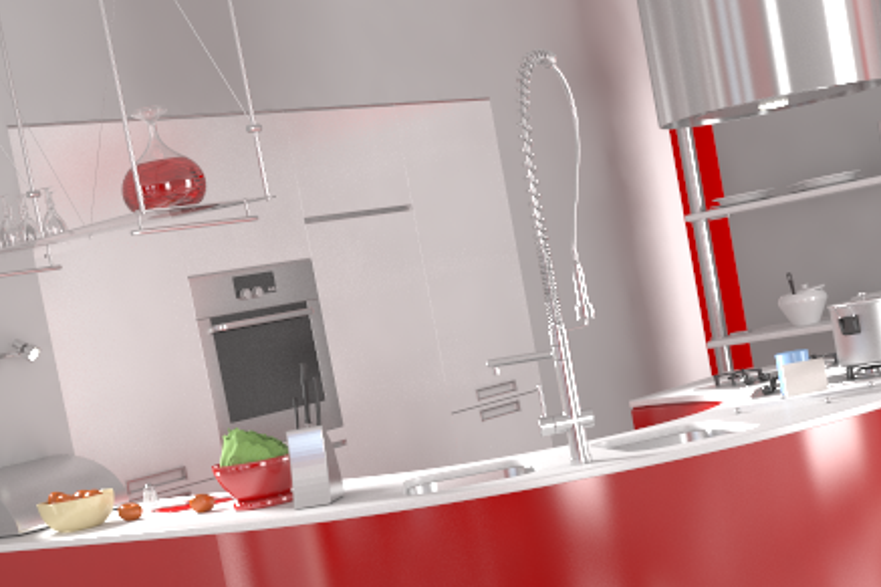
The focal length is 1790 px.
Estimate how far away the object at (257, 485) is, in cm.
439.2
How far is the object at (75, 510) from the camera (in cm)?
470.8
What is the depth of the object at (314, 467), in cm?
418.2
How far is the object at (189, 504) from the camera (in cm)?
477.0
